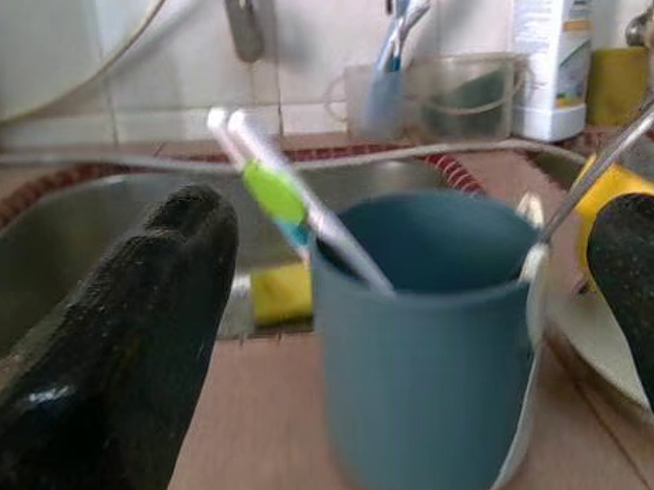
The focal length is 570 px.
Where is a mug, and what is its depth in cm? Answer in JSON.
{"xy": [434, 349], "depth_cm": 16.8}
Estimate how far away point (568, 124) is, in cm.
62.2
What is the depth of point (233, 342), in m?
0.29
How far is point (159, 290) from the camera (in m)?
0.07
